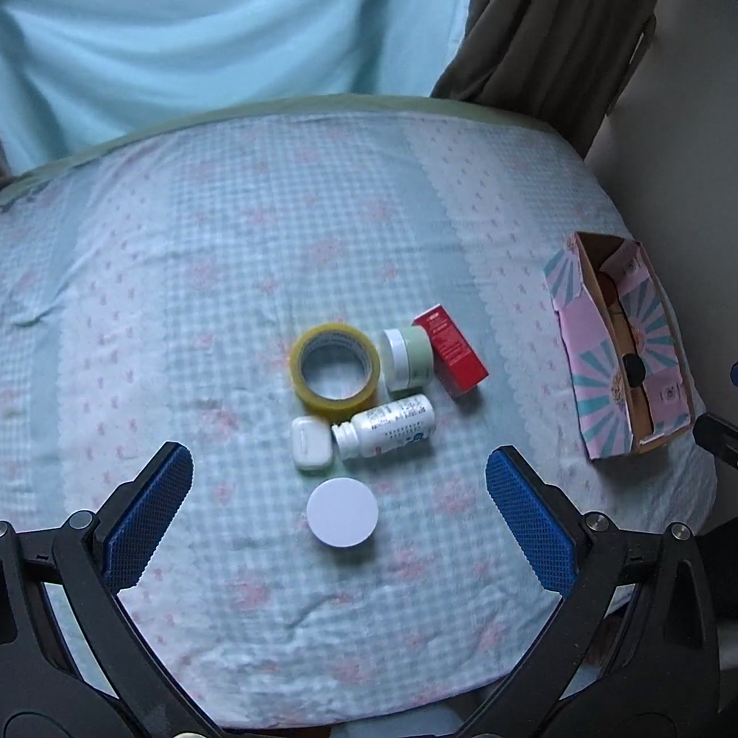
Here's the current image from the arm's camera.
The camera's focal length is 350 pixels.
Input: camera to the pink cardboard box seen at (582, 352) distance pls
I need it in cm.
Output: 40.0cm
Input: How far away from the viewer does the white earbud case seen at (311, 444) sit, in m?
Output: 0.355m
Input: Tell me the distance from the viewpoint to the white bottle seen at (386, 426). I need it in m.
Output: 0.343m
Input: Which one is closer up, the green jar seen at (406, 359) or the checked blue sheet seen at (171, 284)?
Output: the green jar
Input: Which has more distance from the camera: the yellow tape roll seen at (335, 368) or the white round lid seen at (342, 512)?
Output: the yellow tape roll
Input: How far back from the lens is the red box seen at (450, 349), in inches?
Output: 15.2in
